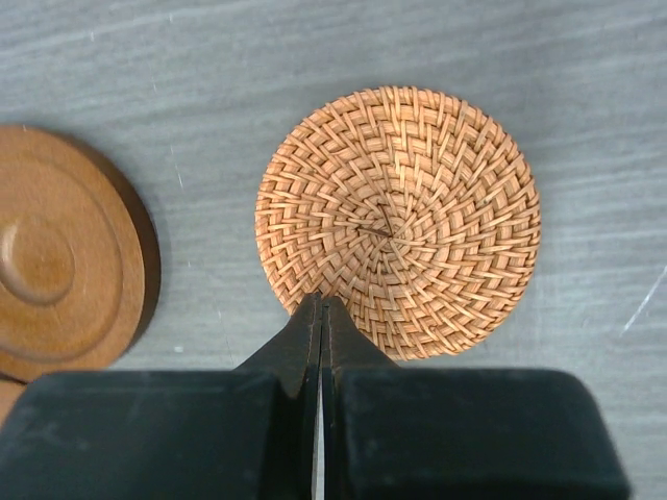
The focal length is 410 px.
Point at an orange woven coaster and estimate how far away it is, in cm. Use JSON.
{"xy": [399, 198], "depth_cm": 13.8}
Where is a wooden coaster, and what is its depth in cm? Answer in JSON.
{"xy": [79, 254], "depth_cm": 16.5}
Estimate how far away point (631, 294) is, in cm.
13.7
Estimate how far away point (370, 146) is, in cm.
13.6
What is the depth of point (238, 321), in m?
0.168
